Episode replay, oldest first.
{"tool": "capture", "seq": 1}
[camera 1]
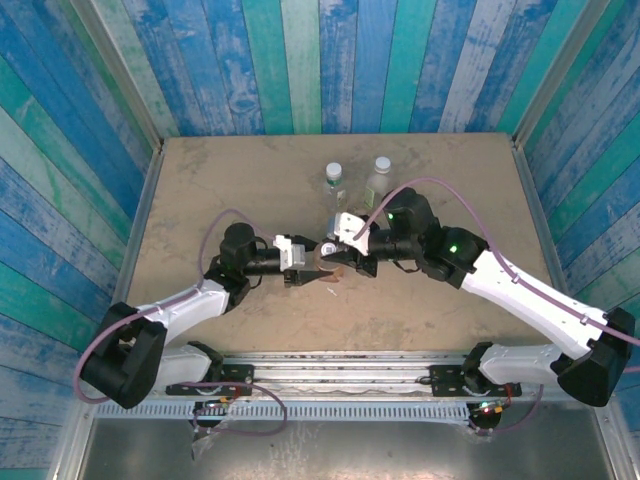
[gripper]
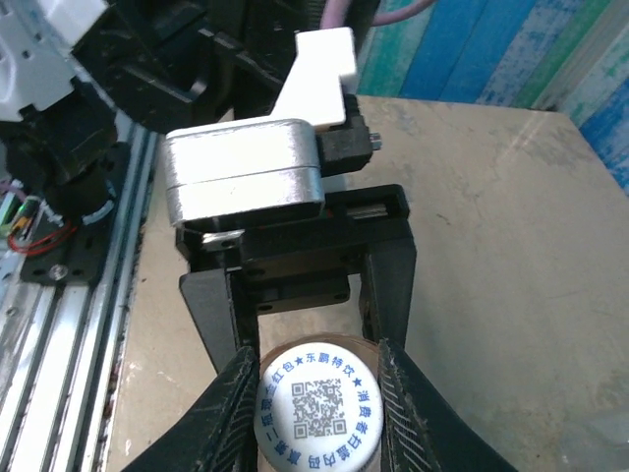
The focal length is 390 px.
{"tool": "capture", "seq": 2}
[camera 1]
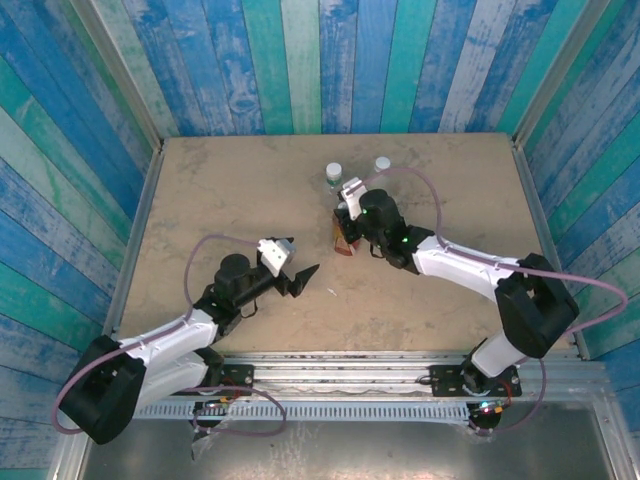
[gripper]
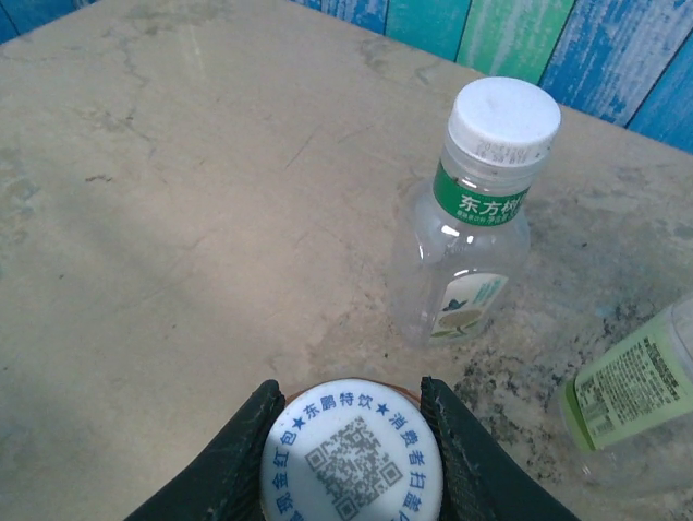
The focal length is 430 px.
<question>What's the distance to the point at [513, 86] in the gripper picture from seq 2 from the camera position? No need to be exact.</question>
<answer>16 centimeters</answer>
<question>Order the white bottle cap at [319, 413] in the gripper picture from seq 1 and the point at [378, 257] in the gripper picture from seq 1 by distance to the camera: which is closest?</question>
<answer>The white bottle cap at [319, 413] in the gripper picture from seq 1</answer>
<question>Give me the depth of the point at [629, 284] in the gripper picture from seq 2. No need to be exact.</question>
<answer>31 centimeters</answer>
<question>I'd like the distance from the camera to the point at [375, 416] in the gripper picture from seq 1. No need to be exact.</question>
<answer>8 centimeters</answer>
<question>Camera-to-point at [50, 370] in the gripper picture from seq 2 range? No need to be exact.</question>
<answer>26 centimeters</answer>
